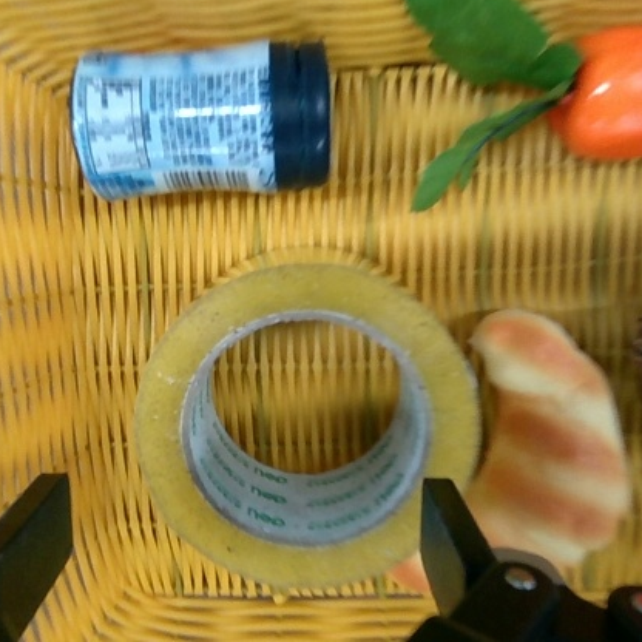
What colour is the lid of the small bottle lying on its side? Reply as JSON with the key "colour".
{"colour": "black"}
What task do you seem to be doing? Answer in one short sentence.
I seem to be reaching into a woven basket to pick up one of the items in it.
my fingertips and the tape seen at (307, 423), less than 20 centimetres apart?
yes
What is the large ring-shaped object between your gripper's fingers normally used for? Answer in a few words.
Sealing or sticking things together
